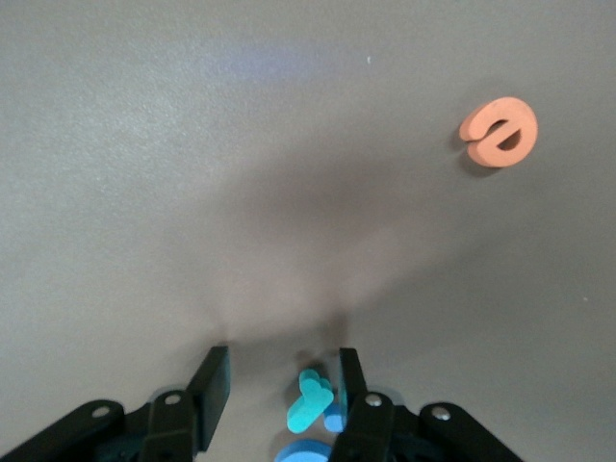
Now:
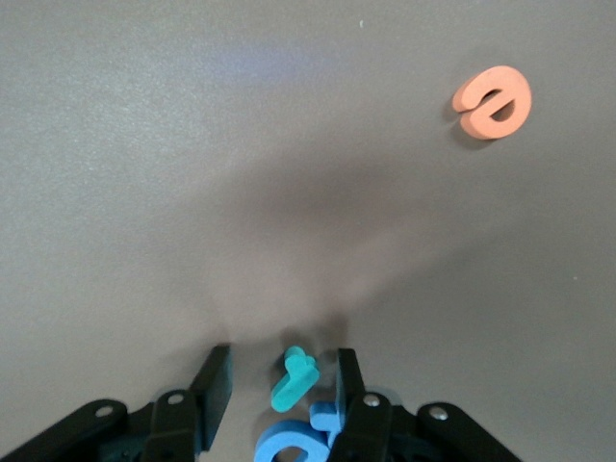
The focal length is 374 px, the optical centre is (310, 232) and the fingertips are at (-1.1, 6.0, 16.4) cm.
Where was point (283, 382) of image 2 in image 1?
[298, 404]
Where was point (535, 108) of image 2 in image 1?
[541, 136]
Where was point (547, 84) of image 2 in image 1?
[552, 112]
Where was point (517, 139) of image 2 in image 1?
[523, 166]
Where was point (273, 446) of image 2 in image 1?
out of view
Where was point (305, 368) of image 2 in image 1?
[320, 391]
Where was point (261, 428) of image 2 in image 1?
[277, 448]
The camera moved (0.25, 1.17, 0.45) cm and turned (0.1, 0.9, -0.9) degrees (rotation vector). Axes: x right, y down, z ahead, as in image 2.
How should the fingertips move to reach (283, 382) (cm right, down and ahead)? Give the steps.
Same point in image 1: (298, 404)
Lens distortion: small
Without the rotation = (298, 404) rotated by (-0.1, -0.9, 0.9) degrees = (289, 405)
Shift in y = 405 − 382 = 23 px
Pixels from centre = 405 − 232 = 173 px
Depth = (focal length × move down − pixels from centre × move ahead) ÷ shift = (374 × 1.17 − 173 × 0.45) ÷ 23 = (437.58 − 77.85) ÷ 23 = 359.73 ÷ 23 = 15.6 cm
Right of the camera = (x − centre x) × depth ÷ focal length = (283 − 310) × 15.6 ÷ 374 = -1.1 cm
Down from the camera = (y − centre y) × depth ÷ focal length = (382 − 232) × 15.6 ÷ 374 = 6.3 cm
Offset = (right, down, depth) − fingertips = (-1.1, 6.3, 15.6) − (-1.1, 6.0, 16.4) = (0.0, 0.3, -0.8) cm
Is that point where the fingertips would close? yes
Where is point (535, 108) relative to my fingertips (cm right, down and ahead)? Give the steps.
Same point in image 1: (541, 136)
Lens distortion: small
Without the rotation = (541, 136) rotated by (-0.1, -0.9, 0.9) degrees = (534, 141)
Shift in y = 141 − 108 = 33 px
Pixels from centre = 141 − 232 = -91 px
Depth = (focal length × move down − pixels from centre × move ahead) ÷ shift = (374 × 1.17 − (-91) × 0.45) ÷ 33 = (437.58 − (-40.95)) ÷ 33 = 478.53 ÷ 33 = 14.5 cm
Right of the camera = (x − centre x) × depth ÷ focal length = (535 − 310) × 14.5 ÷ 374 = 8.7 cm
Down from the camera = (y − centre y) × depth ÷ focal length = (108 − 232) × 14.5 ÷ 374 = -4.8 cm
Offset = (right, down, depth) − fingertips = (8.7, -4.8, 14.5) − (-1.1, 6.0, 16.4) = (9.8, -10.8, -1.9) cm
Is that point where the fingertips would close? no
